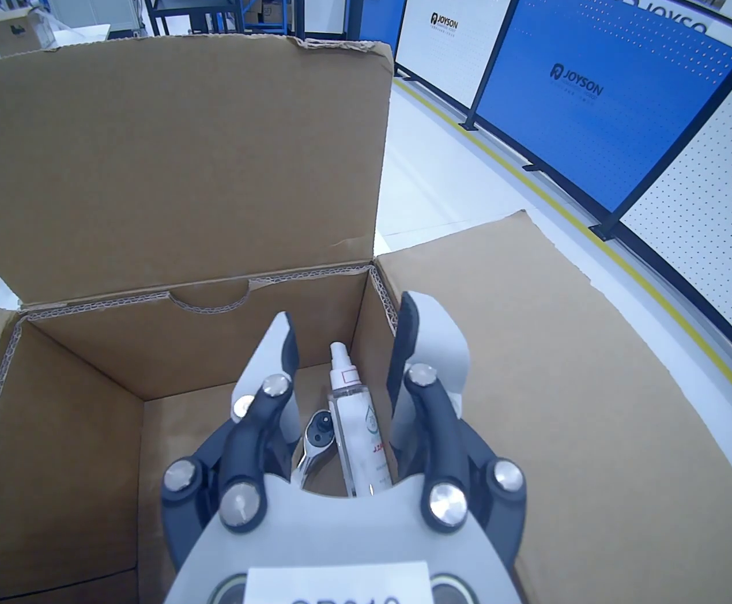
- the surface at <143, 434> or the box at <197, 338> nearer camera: The box at <197, 338>.
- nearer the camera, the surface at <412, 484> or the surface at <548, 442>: The surface at <412, 484>.
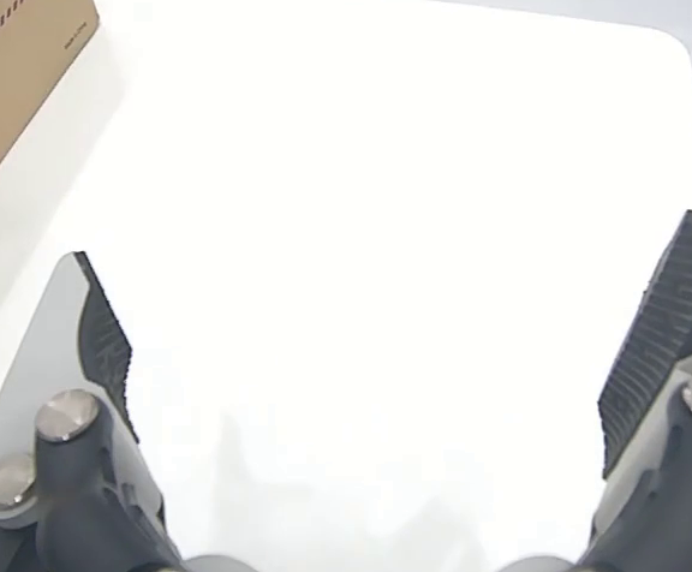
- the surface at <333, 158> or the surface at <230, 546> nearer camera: The surface at <230, 546>.
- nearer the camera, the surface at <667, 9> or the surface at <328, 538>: The surface at <328, 538>.
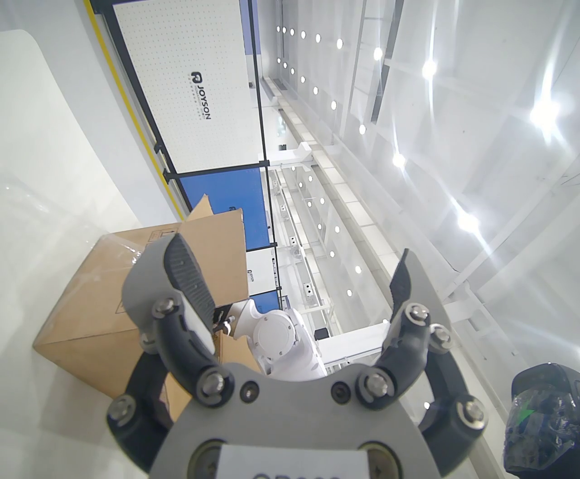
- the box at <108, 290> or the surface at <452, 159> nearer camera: The box at <108, 290>.
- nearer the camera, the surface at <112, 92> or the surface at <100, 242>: The surface at <100, 242>.
